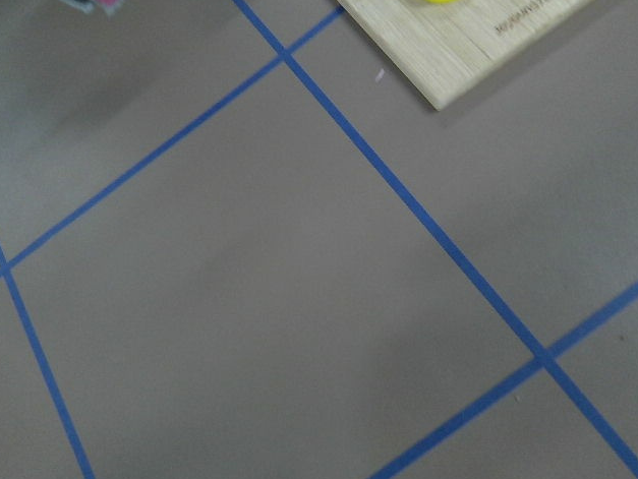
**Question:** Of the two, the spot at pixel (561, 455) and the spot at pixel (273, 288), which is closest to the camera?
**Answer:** the spot at pixel (561, 455)

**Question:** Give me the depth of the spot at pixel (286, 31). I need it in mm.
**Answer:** 523 mm

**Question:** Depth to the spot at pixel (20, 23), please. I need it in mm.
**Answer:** 633 mm

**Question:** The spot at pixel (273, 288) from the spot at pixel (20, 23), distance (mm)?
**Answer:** 528 mm

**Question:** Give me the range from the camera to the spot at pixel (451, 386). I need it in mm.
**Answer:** 386 mm

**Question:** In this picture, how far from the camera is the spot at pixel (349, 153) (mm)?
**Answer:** 465 mm

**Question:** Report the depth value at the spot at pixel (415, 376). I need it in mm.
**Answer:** 395 mm

